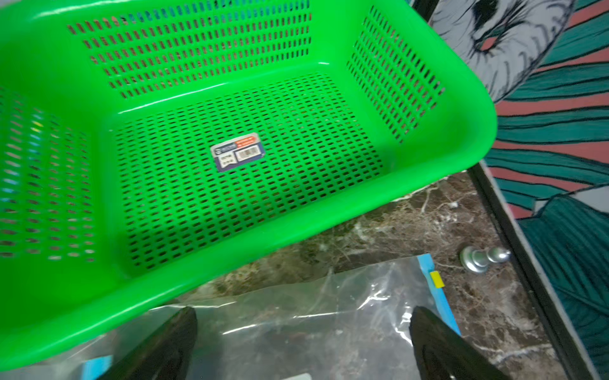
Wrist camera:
hmm, the sticker at <237, 152>... left of my hand or right?
a. left
b. right
a
Is the silver chess pawn at <482, 259> positioned to the left or right of the gripper in this frame?
a. left
b. right
b
With 20 centimetres more along my pointing direction, would I still be short of the silver chess pawn at <482, 259>?
a. No
b. Yes
a
How far must the end effector move forward until its tips are level with the sticker at <237, 152>?
a. 11 centimetres
b. 29 centimetres
c. 49 centimetres
d. 18 centimetres
d
